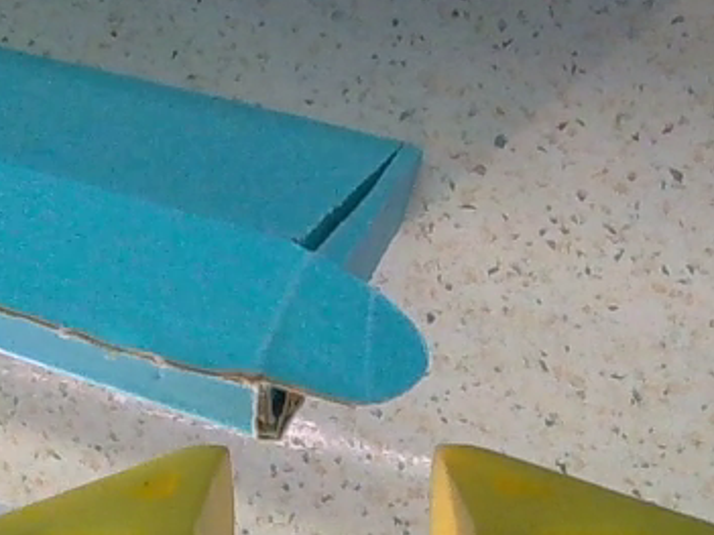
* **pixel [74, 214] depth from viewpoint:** 5.0 in
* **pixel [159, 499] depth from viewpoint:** 3.1 in
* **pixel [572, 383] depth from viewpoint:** 9.6 in
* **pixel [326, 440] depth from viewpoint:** 10.3 in
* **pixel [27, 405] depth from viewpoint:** 10.9 in
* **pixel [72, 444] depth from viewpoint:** 10.9 in
